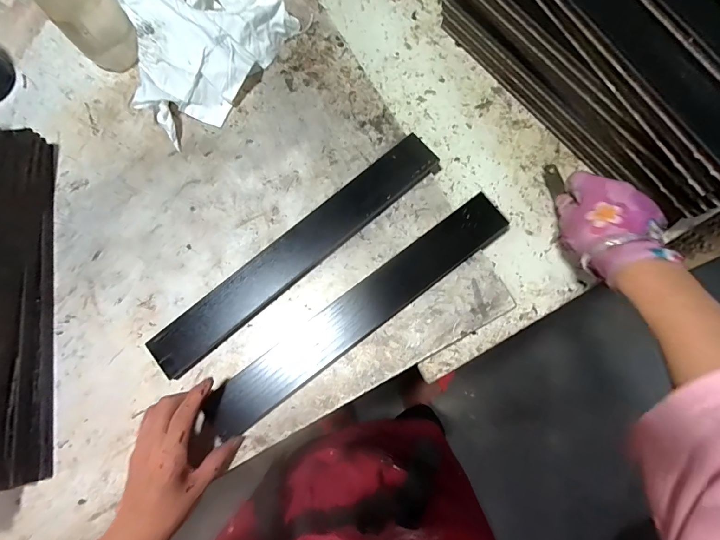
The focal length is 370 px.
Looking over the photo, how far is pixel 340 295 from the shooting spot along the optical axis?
1.374 feet

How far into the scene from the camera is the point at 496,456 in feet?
4.298

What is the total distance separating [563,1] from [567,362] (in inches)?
46.95

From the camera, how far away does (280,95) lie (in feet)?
1.605

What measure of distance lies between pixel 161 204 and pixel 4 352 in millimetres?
219

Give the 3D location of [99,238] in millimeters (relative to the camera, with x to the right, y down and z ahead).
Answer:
(-320, -39, 449)

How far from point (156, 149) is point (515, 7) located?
1.535 feet

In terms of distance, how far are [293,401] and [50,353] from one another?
0.928ft

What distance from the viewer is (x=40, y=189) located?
43.7 cm

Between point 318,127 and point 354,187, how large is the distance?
10.4 cm

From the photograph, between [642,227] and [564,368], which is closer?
[642,227]

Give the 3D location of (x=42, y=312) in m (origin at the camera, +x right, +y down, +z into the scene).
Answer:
(-0.360, 0.047, 0.414)

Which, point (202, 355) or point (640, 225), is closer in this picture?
point (640, 225)

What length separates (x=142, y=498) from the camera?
1.069 feet

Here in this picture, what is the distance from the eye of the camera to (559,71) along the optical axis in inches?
16.82

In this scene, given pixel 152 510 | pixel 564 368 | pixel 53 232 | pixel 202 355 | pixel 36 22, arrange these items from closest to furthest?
1. pixel 152 510
2. pixel 202 355
3. pixel 53 232
4. pixel 36 22
5. pixel 564 368

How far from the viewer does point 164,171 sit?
463mm

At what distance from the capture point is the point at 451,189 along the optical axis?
470mm

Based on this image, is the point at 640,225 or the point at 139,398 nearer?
the point at 640,225

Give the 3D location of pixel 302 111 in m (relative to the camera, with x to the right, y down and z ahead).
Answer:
(-0.076, -0.208, 0.483)

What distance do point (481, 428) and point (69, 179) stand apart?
1.363 m

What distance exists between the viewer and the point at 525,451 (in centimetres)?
127.3

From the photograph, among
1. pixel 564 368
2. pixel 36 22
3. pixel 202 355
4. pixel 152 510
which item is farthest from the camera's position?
pixel 564 368
